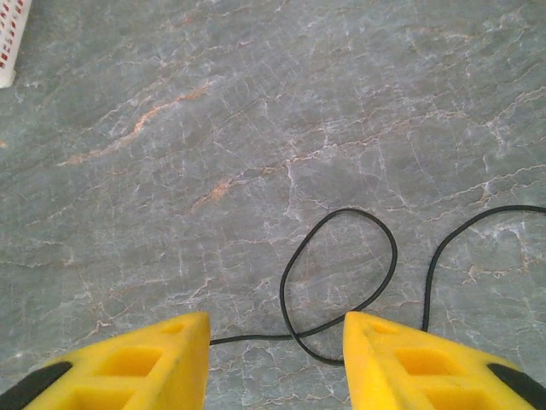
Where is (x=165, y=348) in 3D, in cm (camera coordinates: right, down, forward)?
(-2.3, 3.1, 6.9)

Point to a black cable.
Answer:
(374, 295)

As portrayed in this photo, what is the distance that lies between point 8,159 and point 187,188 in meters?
0.23

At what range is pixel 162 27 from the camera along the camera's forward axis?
0.34 metres

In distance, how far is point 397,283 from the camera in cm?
22.3

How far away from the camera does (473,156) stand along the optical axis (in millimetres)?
228

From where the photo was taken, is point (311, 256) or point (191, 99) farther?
point (191, 99)

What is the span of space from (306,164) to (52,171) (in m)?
0.26

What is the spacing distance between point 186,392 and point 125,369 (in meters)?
0.01

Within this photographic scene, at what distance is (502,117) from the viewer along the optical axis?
22.9 centimetres

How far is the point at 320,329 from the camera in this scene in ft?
0.74

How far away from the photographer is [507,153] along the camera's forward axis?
22.3 cm

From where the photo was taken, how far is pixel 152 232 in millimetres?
286

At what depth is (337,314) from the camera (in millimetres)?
229

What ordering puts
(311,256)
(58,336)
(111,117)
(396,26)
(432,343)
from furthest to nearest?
1. (111,117)
2. (58,336)
3. (396,26)
4. (311,256)
5. (432,343)

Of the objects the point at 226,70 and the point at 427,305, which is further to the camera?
the point at 226,70

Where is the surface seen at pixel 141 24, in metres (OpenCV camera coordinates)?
(-0.143, -0.188, 0.350)

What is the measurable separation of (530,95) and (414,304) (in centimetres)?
16.4
